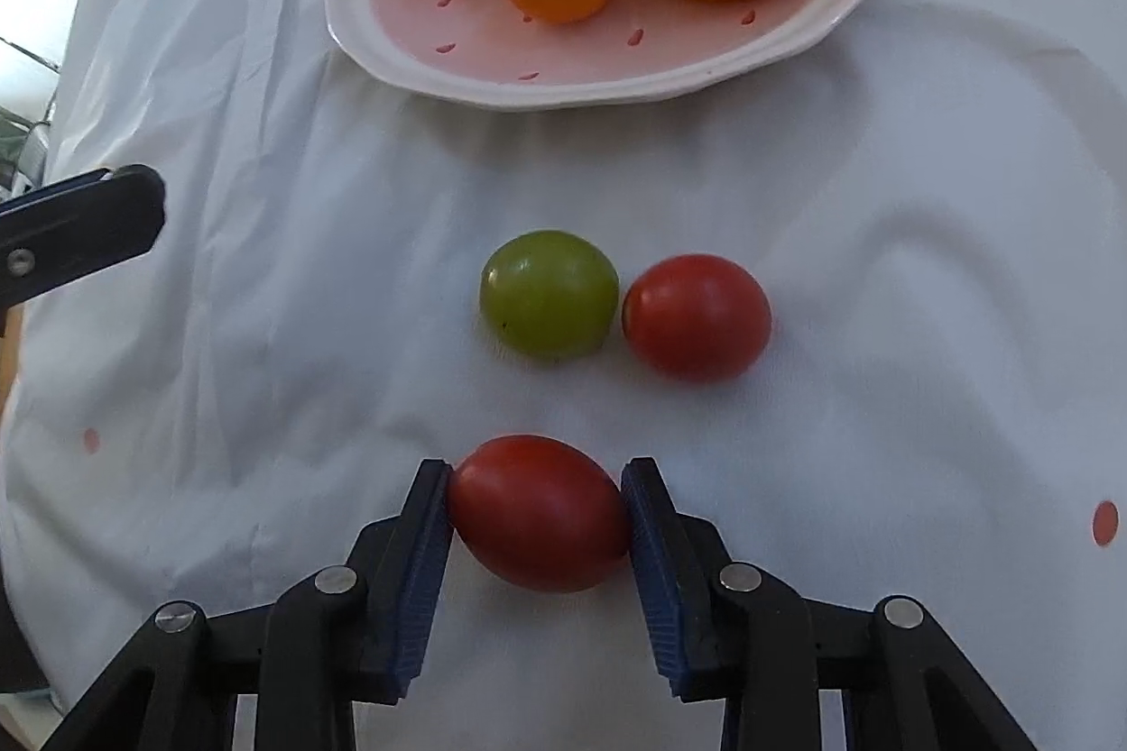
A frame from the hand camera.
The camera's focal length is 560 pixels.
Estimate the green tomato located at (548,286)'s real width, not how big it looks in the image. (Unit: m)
~0.032 m
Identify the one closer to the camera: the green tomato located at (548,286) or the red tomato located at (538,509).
the red tomato
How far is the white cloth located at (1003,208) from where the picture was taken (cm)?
~10.1 cm
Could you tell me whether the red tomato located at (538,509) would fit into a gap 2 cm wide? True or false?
false
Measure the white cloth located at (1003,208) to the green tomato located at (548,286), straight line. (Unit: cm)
~12.0 cm
